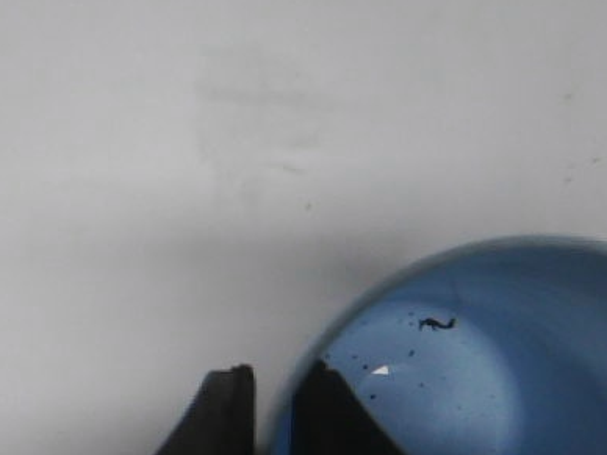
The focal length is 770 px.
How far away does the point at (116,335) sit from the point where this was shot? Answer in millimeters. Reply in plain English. Relative to the camera, the point at (116,335) sits at a depth of 211 mm.
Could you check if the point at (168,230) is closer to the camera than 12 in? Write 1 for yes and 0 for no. 1
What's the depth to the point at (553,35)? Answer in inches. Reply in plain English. The camera is separated from the point at (553,35) by 9.0 in.
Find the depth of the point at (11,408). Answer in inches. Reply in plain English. From the lens, the point at (11,408) is about 8.1 in away.
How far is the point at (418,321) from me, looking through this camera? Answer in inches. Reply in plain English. In this image, the depth of the point at (418,321) is roughly 7.5 in.
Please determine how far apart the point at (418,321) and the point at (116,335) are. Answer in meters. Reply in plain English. The distance of the point at (418,321) from the point at (116,335) is about 0.083 m.
